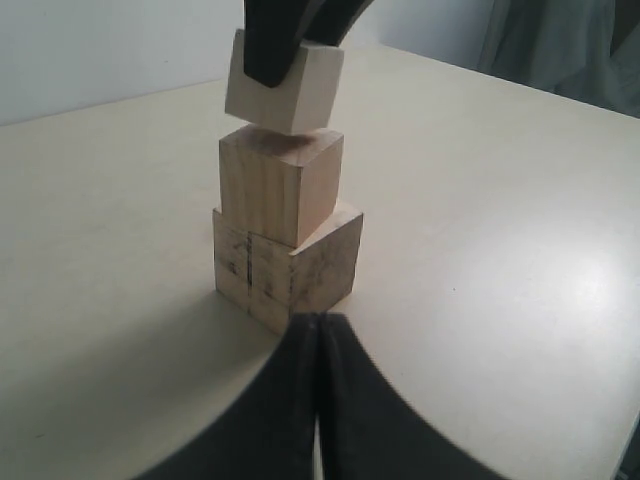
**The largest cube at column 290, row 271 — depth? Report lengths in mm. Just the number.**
326

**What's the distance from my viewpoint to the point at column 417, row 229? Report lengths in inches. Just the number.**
19

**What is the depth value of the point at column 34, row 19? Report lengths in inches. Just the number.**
24

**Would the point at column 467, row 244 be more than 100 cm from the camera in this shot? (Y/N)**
N

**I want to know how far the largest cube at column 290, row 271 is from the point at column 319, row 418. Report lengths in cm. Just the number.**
22

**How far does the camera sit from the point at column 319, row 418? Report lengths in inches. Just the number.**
4

